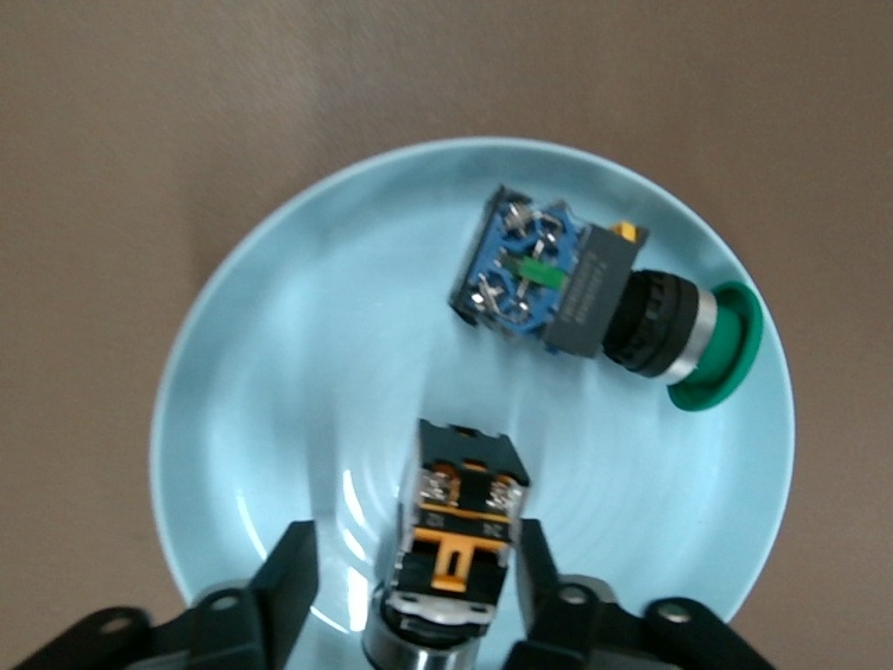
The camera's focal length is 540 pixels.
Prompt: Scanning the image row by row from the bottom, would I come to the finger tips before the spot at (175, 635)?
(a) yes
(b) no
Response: (b) no

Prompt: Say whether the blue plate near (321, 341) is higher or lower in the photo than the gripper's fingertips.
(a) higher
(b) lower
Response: (a) higher

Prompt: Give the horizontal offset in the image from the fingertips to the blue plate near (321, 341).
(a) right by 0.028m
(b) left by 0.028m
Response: (b) left by 0.028m

